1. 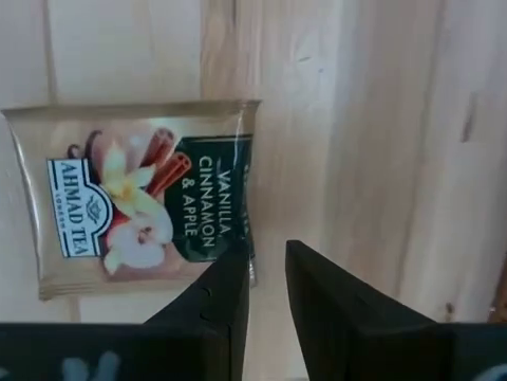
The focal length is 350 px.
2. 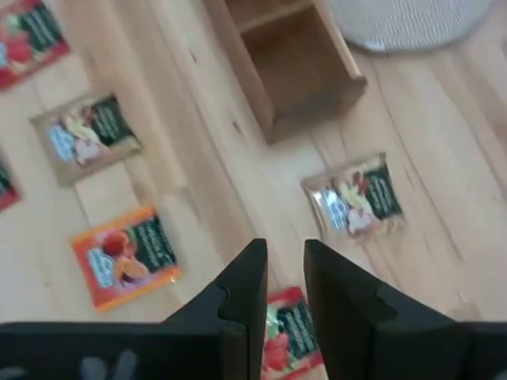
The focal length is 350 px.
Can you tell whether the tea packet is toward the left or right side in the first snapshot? Left
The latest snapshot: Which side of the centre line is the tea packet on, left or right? Right
